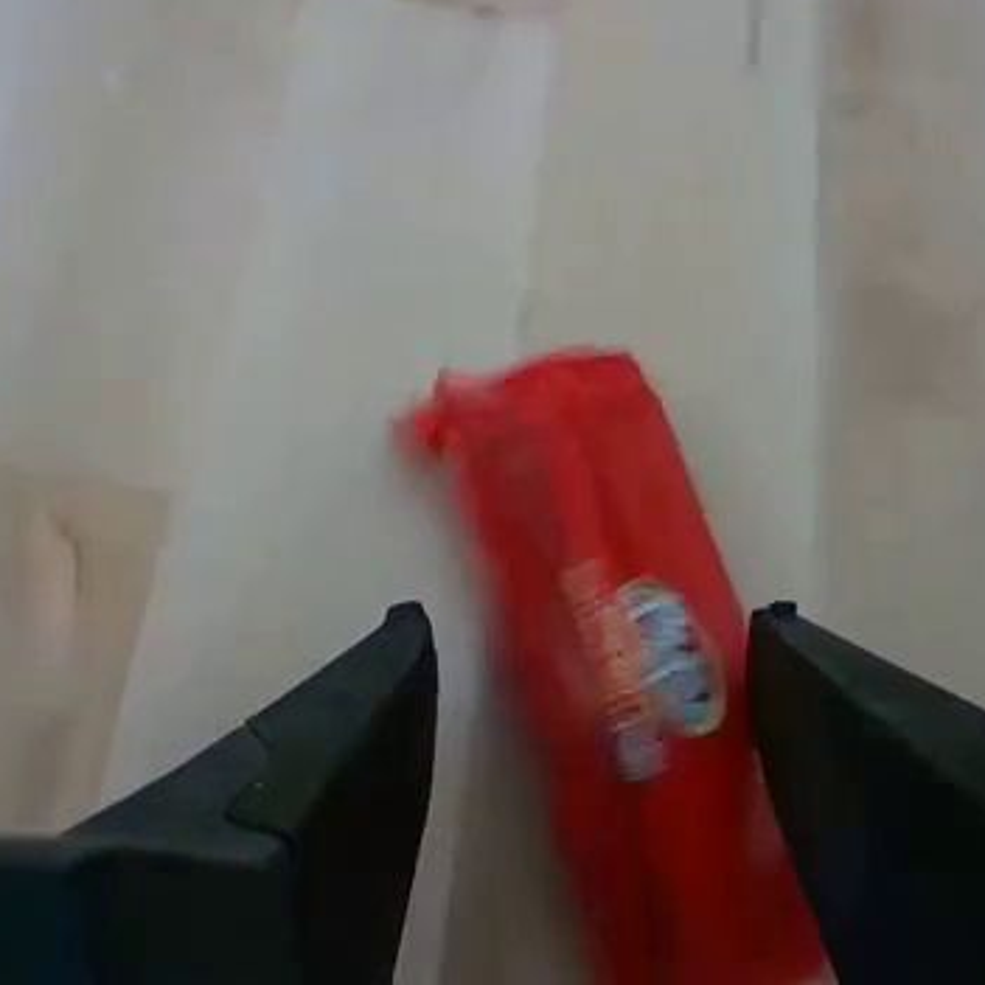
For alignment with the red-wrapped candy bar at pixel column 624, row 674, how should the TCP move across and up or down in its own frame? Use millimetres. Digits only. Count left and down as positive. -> -3, +1
